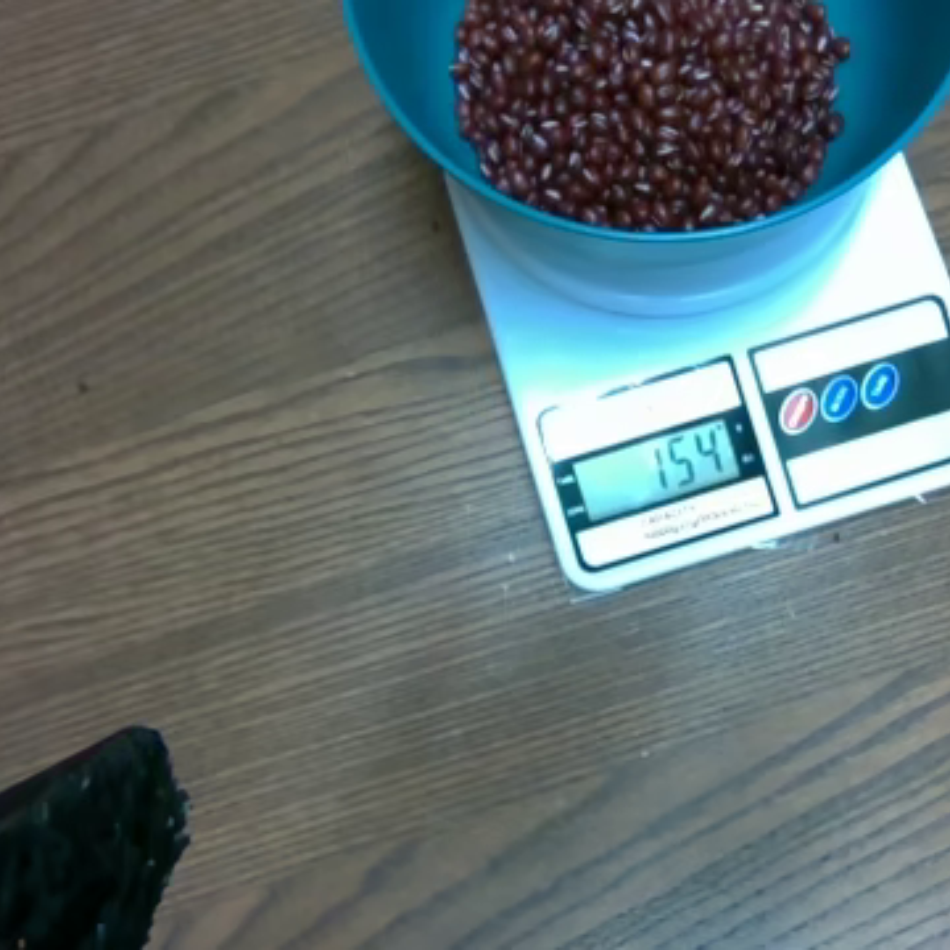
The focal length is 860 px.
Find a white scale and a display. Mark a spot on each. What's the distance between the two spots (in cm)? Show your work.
White scale: at (740, 420), depth ~ 28.3 cm
Display: at (676, 463), depth ~ 28.4 cm
Offset in the image plane ~ 2.5 cm
Depth offset = 28.4 - 28.3 = 0.1 cm
Total distance = sqrt(offset in the image plane**2 + depth offset**2) = sqrt(2.5**2 + 0.1**2) = 2.5 cm
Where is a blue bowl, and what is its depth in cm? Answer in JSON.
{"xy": [412, 54], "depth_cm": 24.8}
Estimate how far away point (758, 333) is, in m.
0.284
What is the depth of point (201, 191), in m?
0.316
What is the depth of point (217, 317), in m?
0.309
